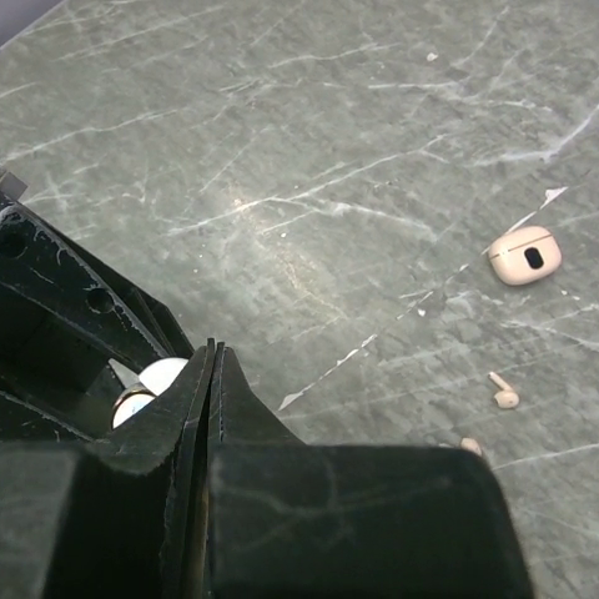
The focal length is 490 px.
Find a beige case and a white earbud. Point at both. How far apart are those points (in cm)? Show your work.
Beige case: pixel (524, 256), depth ≈ 40.8 cm
White earbud: pixel (507, 399), depth ≈ 39.9 cm
Difference in the image plane ≈ 12.0 cm
Depth difference = 40.8 − 39.9 = 0.9 cm
Straight-line distance = √(difference in the image plane² + depth difference²) = √(12.0² + 0.9²) = 12.0 cm
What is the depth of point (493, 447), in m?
0.403
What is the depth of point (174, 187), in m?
0.491
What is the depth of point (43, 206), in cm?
50.7
